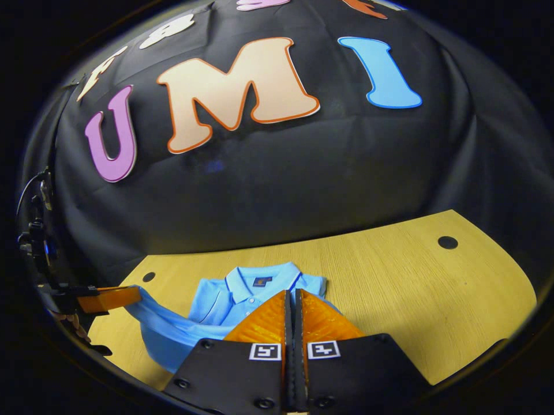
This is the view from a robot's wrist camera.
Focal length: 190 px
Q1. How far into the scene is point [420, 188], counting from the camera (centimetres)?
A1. 39.4

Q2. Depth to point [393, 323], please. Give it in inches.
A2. 7.3

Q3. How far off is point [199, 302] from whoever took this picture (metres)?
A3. 0.314

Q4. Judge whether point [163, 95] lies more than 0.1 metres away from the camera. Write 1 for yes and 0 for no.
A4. 1

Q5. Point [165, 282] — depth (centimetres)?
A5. 41.0

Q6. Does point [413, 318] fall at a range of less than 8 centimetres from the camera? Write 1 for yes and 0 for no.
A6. 0

